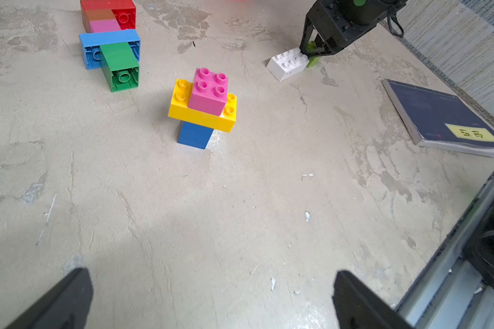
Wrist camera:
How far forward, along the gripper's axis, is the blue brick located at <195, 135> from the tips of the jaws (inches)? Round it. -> roughly 7 inches
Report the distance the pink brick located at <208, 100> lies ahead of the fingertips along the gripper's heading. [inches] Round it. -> roughly 6 inches
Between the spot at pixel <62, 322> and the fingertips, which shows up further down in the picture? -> the spot at pixel <62, 322>
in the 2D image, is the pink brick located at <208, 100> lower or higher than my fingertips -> higher
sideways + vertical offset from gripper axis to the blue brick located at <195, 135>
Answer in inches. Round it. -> left by 1 inch, down by 1 inch
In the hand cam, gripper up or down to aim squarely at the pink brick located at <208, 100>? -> up
